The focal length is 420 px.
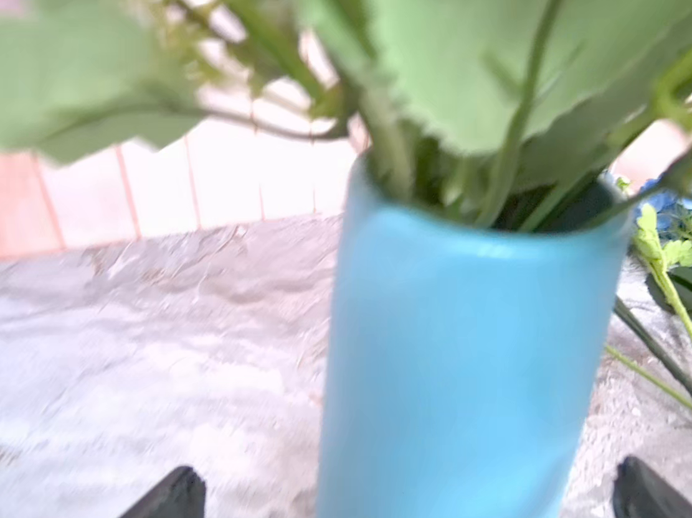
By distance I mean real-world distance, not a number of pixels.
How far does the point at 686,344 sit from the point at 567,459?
362mm

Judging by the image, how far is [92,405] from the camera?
320 mm

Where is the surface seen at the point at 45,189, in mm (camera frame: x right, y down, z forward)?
(-303, -68, 480)

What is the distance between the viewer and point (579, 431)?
0.106 meters

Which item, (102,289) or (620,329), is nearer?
(620,329)

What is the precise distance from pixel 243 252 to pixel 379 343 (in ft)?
1.300

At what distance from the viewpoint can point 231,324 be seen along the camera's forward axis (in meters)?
0.382

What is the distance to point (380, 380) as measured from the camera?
0.097 m

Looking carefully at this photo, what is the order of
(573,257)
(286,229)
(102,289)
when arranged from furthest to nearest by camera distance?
1. (286,229)
2. (102,289)
3. (573,257)

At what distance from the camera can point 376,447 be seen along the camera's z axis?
10.3 cm

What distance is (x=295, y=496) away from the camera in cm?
26.2

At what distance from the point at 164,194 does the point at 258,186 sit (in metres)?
0.104

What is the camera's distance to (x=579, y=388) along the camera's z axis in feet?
0.307

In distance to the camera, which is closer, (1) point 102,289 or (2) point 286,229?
(1) point 102,289

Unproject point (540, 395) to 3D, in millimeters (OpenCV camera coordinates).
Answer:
(44, 29, 89)

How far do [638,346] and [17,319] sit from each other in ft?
1.768

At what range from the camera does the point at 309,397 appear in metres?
0.319

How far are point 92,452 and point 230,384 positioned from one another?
3.39 inches

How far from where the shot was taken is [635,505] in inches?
3.08

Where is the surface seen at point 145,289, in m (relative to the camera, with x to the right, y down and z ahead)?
(-0.182, 0.026, 0.423)

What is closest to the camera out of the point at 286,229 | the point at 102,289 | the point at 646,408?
the point at 646,408

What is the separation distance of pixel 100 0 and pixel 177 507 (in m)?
0.091

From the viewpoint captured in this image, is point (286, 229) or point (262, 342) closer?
point (262, 342)
